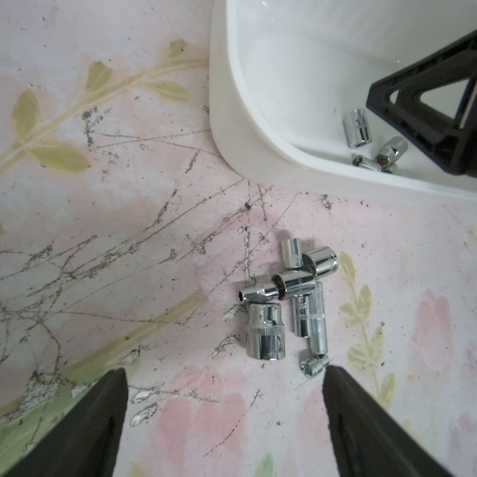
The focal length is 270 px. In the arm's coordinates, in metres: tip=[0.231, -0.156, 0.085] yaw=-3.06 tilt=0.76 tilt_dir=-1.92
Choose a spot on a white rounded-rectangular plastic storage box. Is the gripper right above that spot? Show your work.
White rounded-rectangular plastic storage box: at (300, 55)
Going straight down, the gripper lands at: (184, 348)
Error right in the image ≈ 0.086 m
Error up in the image ≈ 0.205 m
Image right, in the arm's axes = (cos(yaw), sin(yaw)) = (cos(-3.06), sin(-3.06)) = (-0.997, -0.082)
Image up, in the arm's axes = (-sin(yaw), cos(yaw)) = (0.082, -0.997)
Move = error right · image right + error up · image up = 0.086 · (-0.997, -0.082) + 0.205 · (0.082, -0.997) = (-0.069, -0.211) m
Goal = tip + move = (0.231, -0.156) + (-0.069, -0.211) = (0.162, -0.367) m
Distance to move = √((-0.069)² + (-0.211)²) = 0.222 m
Lined up (within 0.02 m)? 0.222 ≥ 0.02, so no
